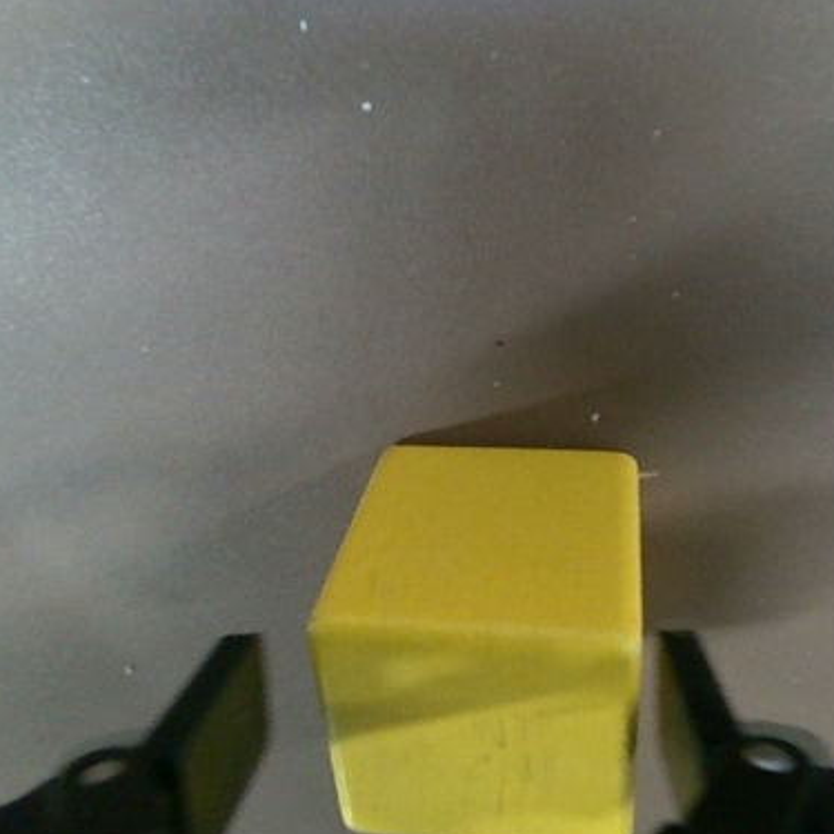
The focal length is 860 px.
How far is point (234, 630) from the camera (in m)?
0.21
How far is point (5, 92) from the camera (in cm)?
15.6
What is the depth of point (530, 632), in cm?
13.8
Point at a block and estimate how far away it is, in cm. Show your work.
Pixel: (474, 628)
Edges: (311, 643), (640, 655)
Apparent size = sqrt((640 - 311)^2 + (655 - 643)^2) = 329 px
Real size: about 5.4 cm
Depth = focal length * real size / apparent size = 860 * 5.4 / 329 = 14.1 cm
